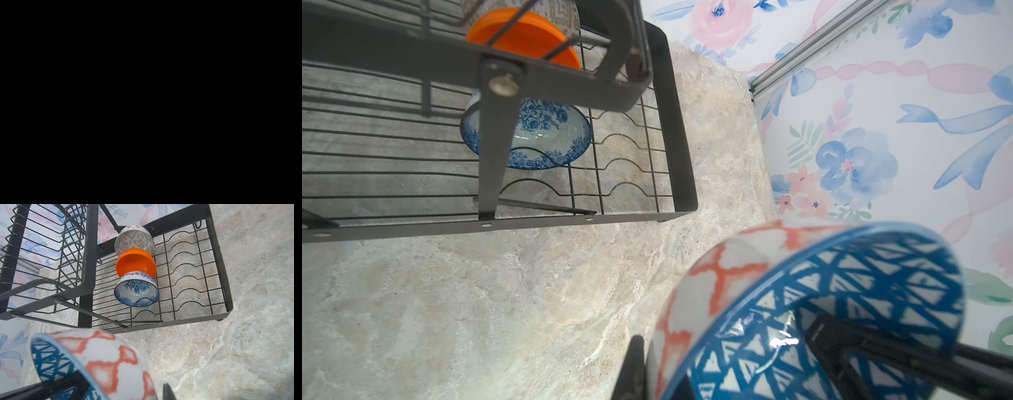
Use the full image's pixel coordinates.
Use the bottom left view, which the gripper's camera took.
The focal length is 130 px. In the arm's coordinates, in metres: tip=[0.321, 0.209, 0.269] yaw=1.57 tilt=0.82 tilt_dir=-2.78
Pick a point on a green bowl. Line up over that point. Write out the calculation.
Green bowl: pixel (134, 239)
Spot straight below the gripper: (148, 391)
Error right in the image ≈ -0.090 m
Error up in the image ≈ 0.299 m
Image right, in the arm's axes = (cos(yaw), sin(yaw)) = (cos(1.57), sin(1.57)) = (0.001, 1.000)
Image up, in the arm's axes = (-sin(yaw), cos(yaw)) = (-1.000, 0.001)
Move = error right × image right + error up × image up = -0.090 × (0.001, 1.000) + 0.299 × (-1.000, 0.001) = (-0.299, -0.090) m
New position = tip + move = (0.321, 0.209) + (-0.299, -0.090) = (0.022, 0.119) m
Length of the move = √((-0.299)² + (-0.090)²) = 0.312 m
Lined up to begin with (within 0.02 m)? 0.312 ≥ 0.02, so no
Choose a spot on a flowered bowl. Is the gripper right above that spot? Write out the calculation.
Flowered bowl: pixel (136, 290)
Spot straight below the gripper: (148, 391)
Error right in the image ≈ -0.121 m
Error up in the image ≈ 0.205 m
Image right, in the arm's axes = (cos(yaw), sin(yaw)) = (cos(1.57), sin(1.57)) = (0.001, 1.000)
Image up, in the arm's axes = (-sin(yaw), cos(yaw)) = (-1.000, 0.001)
Move = error right × image right + error up × image up = -0.121 × (0.001, 1.000) + 0.205 × (-1.000, 0.001) = (-0.205, -0.121) m
New position = tip + move = (0.321, 0.209) + (-0.205, -0.121) = (0.116, 0.088) m
Length of the move = √((-0.205)² + (-0.121)²) = 0.238 m
Lined up (within 0.02 m)? 0.238 ≥ 0.02, so no
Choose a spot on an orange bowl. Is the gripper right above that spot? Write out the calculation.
Orange bowl: pixel (136, 261)
Spot straight below the gripper: (148, 391)
Error right in the image ≈ -0.092 m
Error up in the image ≈ 0.249 m
Image right, in the arm's axes = (cos(yaw), sin(yaw)) = (cos(1.57), sin(1.57)) = (0.001, 1.000)
Image up, in the arm's axes = (-sin(yaw), cos(yaw)) = (-1.000, 0.001)
Move = error right × image right + error up × image up = -0.092 × (0.001, 1.000) + 0.249 × (-1.000, 0.001) = (-0.249, -0.092) m
New position = tip + move = (0.321, 0.209) + (-0.249, -0.092) = (0.072, 0.117) m
Length of the move = √((-0.249)² + (-0.092)²) = 0.265 m
Lined up (within 0.02 m)? 0.265 ≥ 0.02, so no
